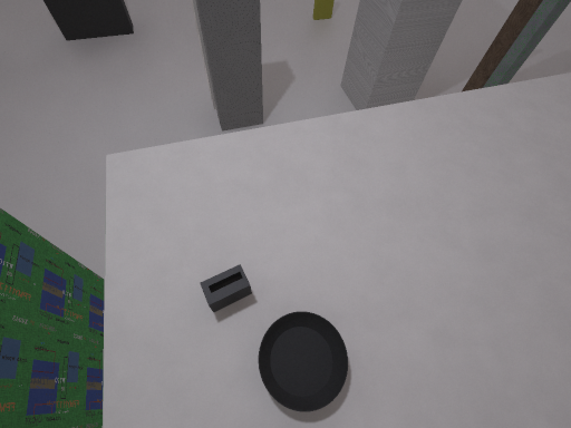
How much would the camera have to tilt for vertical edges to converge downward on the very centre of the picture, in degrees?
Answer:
about 32°
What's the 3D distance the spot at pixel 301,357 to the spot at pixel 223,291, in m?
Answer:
about 0.164 metres
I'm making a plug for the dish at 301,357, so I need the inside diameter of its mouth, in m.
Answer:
about 0.134 metres
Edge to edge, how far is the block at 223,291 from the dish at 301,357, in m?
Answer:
about 0.068 metres
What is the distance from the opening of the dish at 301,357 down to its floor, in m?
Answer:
about 0.031 metres
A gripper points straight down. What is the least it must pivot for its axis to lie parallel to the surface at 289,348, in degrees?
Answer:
about 90°
